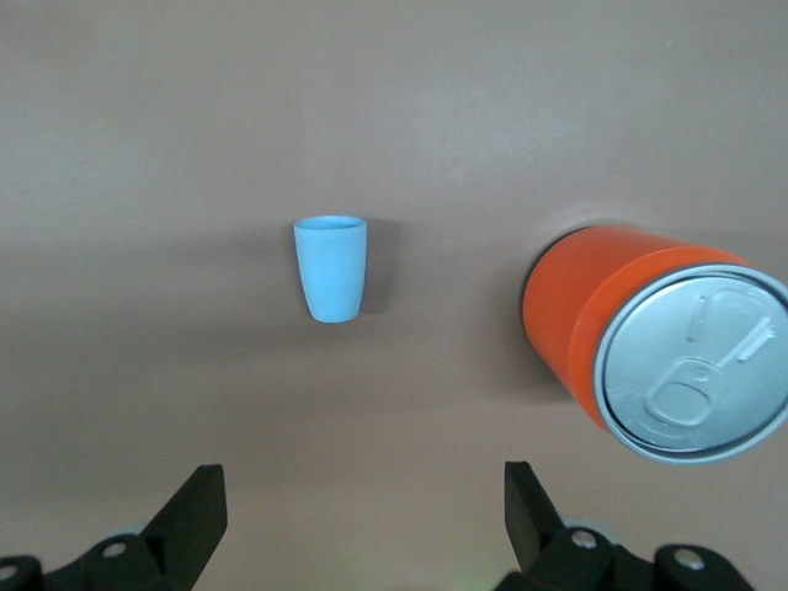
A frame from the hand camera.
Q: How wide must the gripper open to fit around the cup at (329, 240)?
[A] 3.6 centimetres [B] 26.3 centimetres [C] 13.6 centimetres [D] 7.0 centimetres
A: D
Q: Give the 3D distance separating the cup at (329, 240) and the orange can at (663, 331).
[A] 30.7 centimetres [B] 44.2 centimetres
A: A
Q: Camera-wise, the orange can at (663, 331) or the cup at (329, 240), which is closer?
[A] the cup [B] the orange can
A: B
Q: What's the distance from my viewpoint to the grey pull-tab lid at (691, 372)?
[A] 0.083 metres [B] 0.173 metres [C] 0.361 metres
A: C
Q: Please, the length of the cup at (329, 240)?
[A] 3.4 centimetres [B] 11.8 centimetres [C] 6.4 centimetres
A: B
